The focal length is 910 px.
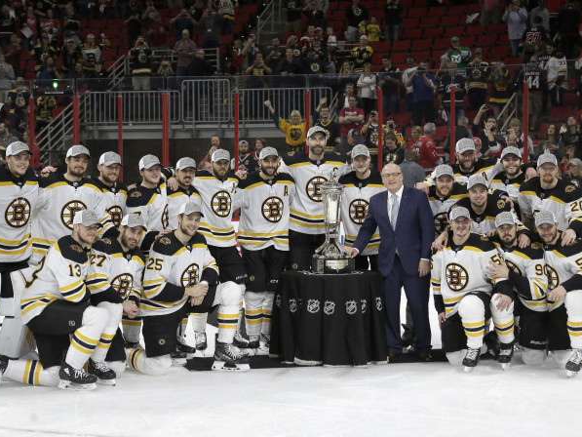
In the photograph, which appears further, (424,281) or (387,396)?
(424,281)

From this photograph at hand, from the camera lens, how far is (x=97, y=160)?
37.9 feet

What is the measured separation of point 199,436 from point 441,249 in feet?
8.51

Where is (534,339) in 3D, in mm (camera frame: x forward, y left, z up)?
(6475, -1725, -859)

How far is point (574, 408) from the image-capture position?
5.36 metres

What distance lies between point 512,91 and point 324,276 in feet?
15.9

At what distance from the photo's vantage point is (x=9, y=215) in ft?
20.1

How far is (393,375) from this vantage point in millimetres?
6272

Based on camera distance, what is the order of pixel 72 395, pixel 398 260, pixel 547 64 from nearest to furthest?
1. pixel 72 395
2. pixel 398 260
3. pixel 547 64

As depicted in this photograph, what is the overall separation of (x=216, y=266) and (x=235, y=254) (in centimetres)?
41

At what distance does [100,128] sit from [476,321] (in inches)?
265

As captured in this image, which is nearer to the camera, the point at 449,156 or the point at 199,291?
the point at 199,291

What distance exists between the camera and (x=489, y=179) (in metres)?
7.29

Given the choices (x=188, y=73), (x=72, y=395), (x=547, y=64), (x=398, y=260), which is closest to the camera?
(x=72, y=395)

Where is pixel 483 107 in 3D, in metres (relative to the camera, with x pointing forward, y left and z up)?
(10.29, -2.16, 1.25)

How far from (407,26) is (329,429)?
12699 mm

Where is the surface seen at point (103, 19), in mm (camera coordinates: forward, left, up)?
(17888, 3700, 3922)

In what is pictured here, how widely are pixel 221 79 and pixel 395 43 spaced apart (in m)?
5.35

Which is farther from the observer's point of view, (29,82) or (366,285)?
(29,82)

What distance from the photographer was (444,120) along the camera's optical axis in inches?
410

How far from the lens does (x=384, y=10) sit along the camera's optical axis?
638 inches

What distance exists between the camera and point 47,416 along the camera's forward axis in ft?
16.8

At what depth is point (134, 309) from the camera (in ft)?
20.2
